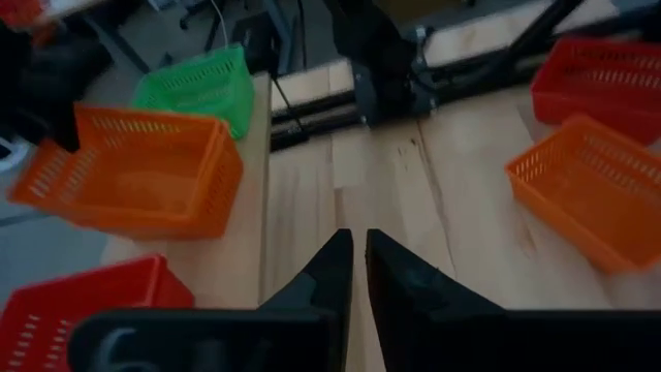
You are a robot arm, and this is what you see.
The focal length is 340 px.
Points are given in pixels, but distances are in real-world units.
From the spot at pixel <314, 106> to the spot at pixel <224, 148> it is 298 mm.
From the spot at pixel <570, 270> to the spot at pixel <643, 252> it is 69 mm.
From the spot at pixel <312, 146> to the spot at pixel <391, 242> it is 479 mm.
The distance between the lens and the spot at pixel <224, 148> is 321 mm.
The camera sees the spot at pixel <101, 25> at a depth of 2191 mm.
